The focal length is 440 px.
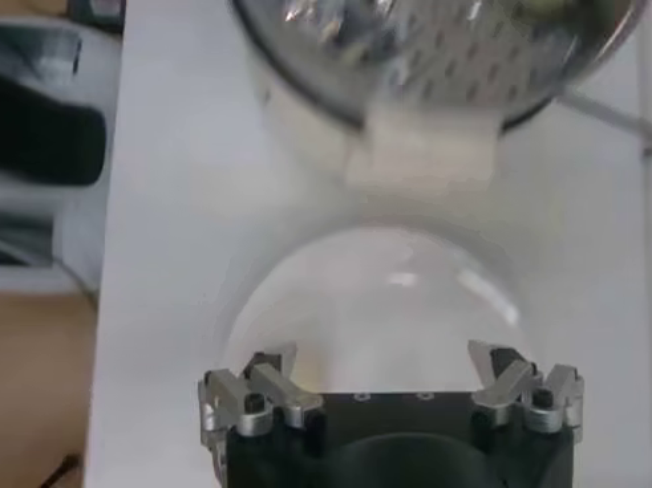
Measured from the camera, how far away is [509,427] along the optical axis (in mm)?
143

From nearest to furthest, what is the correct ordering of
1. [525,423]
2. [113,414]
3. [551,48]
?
[525,423]
[551,48]
[113,414]

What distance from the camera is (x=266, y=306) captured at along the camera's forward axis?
422 mm

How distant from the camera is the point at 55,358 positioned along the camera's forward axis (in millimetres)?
1108

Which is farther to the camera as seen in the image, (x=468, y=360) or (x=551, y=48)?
(x=468, y=360)

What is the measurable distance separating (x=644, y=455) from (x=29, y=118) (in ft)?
3.551

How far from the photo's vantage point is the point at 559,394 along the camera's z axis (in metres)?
0.149

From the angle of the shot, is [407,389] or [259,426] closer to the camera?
[259,426]

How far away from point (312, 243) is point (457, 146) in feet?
0.701

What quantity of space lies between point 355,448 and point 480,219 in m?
0.385

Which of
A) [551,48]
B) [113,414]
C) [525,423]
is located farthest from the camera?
[113,414]

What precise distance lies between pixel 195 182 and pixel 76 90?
0.687 m

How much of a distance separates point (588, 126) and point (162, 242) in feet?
1.619

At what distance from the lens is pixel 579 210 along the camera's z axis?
18.99 inches

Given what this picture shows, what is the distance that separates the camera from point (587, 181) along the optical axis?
0.487 m

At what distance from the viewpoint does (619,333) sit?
1.541 ft

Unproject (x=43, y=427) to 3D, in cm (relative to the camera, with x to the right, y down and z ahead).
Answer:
(-67.2, 43.9, 108.7)

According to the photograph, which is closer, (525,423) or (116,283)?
(525,423)

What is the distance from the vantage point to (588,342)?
466 mm

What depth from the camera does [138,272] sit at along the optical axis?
0.434 m

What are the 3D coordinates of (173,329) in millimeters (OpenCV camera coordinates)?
(-145, 82, 430)

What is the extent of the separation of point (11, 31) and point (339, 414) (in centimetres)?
117.2

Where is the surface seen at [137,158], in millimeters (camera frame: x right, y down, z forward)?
(-185, -84, 448)
